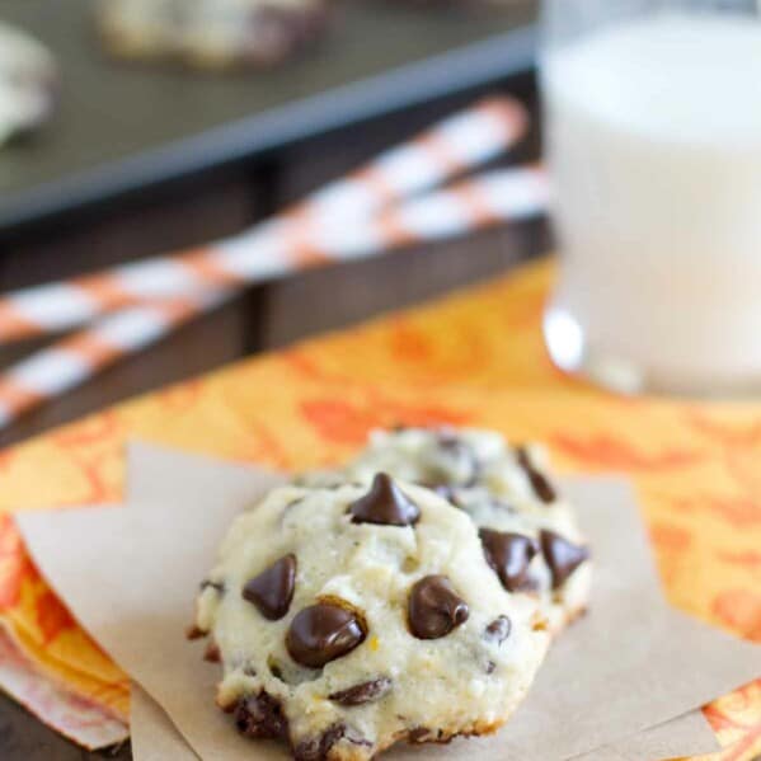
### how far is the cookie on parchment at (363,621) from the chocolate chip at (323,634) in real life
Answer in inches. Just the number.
0.3

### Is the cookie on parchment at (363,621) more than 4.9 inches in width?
No

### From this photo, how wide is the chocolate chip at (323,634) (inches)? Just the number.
0.5

